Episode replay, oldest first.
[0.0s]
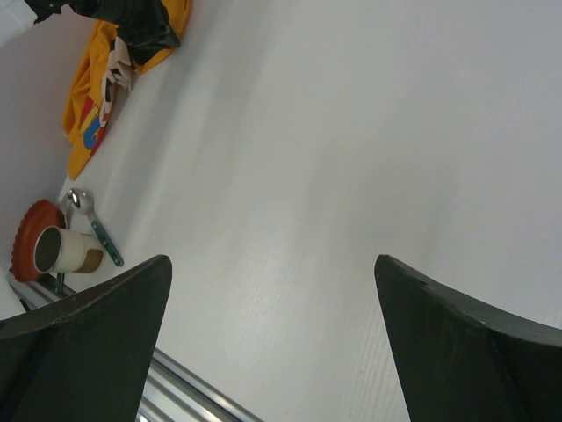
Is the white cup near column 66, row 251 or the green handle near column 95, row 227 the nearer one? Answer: The white cup is the nearer one.
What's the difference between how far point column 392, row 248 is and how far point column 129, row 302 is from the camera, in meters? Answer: 0.265 m, approximately.
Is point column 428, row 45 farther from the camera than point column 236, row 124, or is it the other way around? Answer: Point column 236, row 124 is the farther one.
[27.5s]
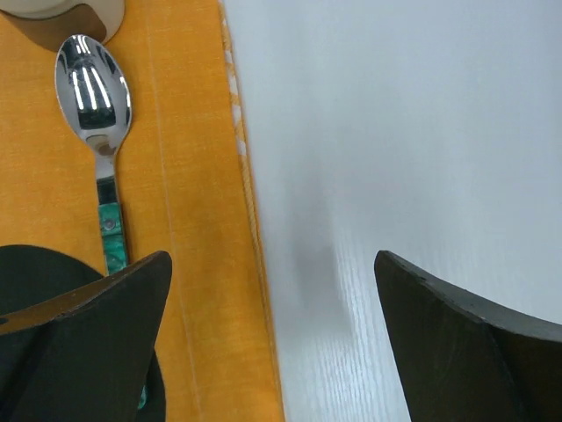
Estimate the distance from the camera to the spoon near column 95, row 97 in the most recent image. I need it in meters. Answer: Roughly 0.195 m.
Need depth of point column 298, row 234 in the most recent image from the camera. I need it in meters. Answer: It's roughly 0.210 m from the lens.
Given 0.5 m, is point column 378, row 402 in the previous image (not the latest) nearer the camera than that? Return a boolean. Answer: true
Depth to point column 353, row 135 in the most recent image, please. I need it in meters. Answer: Somewhere near 0.220 m.
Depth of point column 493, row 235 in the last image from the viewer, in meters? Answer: Maybe 0.215 m.
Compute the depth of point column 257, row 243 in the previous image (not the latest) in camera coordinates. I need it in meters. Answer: 0.460 m.
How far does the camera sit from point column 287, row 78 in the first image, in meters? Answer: 0.496 m.
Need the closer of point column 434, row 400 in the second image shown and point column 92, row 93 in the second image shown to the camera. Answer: Point column 434, row 400 in the second image shown is nearer the lens.
